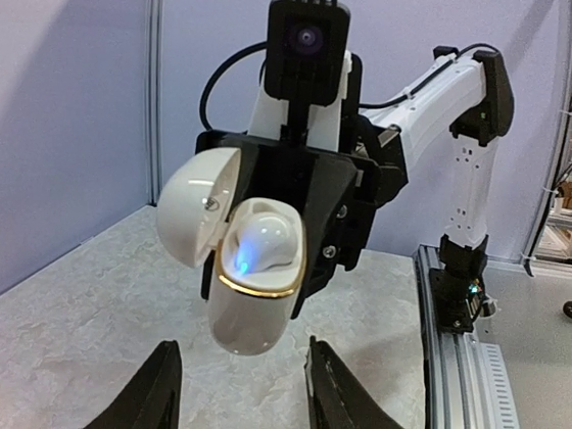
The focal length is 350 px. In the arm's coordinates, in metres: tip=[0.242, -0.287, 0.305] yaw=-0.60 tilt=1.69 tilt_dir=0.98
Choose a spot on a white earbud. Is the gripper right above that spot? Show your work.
White earbud: at (267, 237)
Spot straight below the gripper: (243, 358)
Offset right in the picture ≈ 0.003 m
Offset up in the picture ≈ 0.001 m
Picture right, in the arm's axes = (cos(yaw), sin(yaw)) = (cos(-0.60), sin(-0.60)) = (0.825, -0.565)
Picture up, in the arm's axes = (-sin(yaw), cos(yaw)) = (0.565, 0.825)
Move = offset right × picture right + offset up × picture up = 0.003 × (0.825, -0.565) + 0.001 × (0.565, 0.825) = (0.003, -0.001) m
Target = tip + move = (0.242, -0.287) + (0.003, -0.001) = (0.245, -0.288) m
Length of the move = √(0.003² + (-0.001)²) = 0.003 m
Lined up (within 0.02 m)? 0.003 < 0.02, so yes
